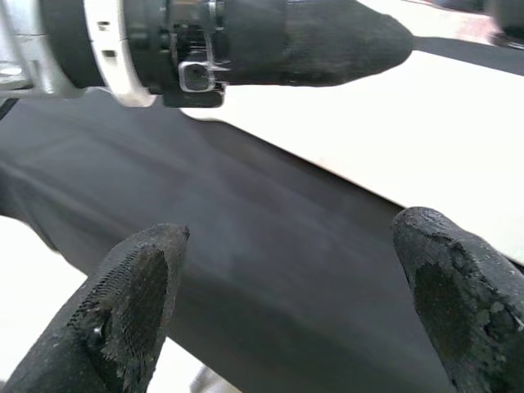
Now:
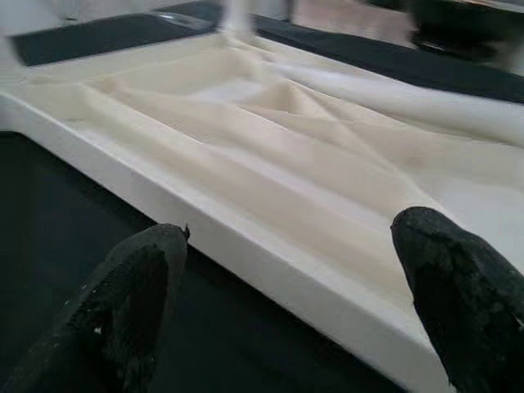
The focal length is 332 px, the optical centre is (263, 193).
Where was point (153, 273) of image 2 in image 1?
on the gripper
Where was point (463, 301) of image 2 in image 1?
on the gripper
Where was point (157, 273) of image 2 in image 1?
on the gripper
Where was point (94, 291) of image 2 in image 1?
on the gripper
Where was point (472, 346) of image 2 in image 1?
on the gripper
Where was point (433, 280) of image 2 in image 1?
on the gripper
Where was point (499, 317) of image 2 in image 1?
on the gripper
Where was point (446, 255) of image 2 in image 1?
on the gripper
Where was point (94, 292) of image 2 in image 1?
on the gripper
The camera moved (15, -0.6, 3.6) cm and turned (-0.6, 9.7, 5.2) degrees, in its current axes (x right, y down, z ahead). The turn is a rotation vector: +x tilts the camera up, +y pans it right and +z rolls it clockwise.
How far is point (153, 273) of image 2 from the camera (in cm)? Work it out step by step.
In image 1: it moves with the camera, so can't triangulate
Depth by eye: about 7.6 cm
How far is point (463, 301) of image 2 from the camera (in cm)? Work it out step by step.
In image 1: it moves with the camera, so can't triangulate
Depth by eye: about 6.8 cm
